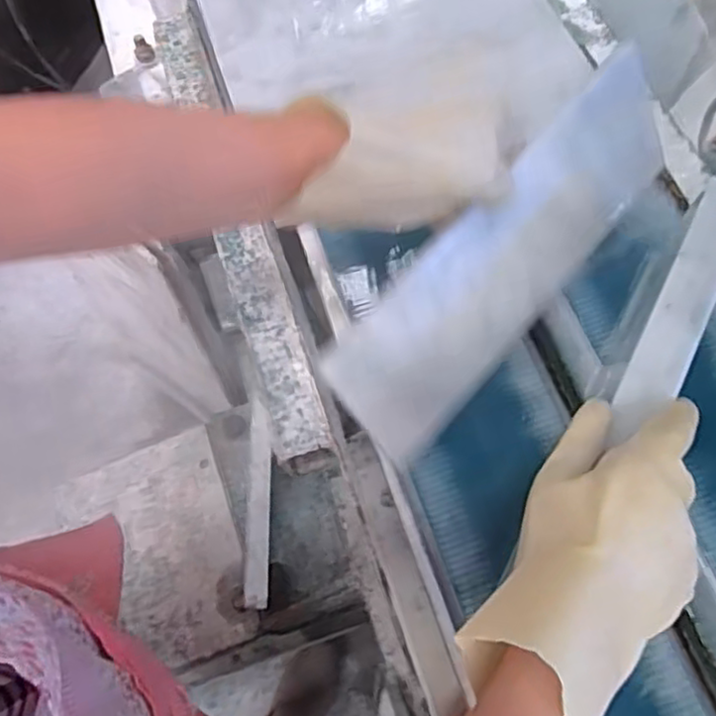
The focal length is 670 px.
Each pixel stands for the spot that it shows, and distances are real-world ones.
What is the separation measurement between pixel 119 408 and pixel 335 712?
66.9cm

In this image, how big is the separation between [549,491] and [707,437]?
0.208m

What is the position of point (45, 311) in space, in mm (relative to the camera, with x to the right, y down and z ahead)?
(-663, -99, 1412)

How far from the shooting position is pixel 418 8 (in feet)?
2.006

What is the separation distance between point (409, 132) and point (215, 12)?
0.412 meters

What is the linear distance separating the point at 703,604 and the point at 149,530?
0.631 m

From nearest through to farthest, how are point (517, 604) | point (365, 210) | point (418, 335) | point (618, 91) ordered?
1. point (517, 604)
2. point (365, 210)
3. point (418, 335)
4. point (618, 91)

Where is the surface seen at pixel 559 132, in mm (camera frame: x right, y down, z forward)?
(132, -148, 435)

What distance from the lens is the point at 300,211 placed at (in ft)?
1.104

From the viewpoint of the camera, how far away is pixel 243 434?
32.89 inches

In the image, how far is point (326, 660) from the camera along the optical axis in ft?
3.688

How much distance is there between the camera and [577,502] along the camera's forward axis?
306mm

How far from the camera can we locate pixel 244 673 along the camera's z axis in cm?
113.6

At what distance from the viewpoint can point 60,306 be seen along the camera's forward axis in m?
1.400

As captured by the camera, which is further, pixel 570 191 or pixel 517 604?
pixel 570 191

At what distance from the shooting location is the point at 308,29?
24.02 inches

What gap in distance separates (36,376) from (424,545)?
114.5 cm

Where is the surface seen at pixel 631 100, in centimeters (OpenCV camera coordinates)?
(18.6, -17.5, 45.0)

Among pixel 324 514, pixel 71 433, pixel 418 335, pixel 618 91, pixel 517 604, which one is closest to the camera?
pixel 517 604

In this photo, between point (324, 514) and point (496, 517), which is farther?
point (324, 514)

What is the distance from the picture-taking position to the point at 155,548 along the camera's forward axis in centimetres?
83.3

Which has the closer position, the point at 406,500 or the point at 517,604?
the point at 517,604

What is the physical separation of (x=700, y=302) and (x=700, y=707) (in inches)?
9.39
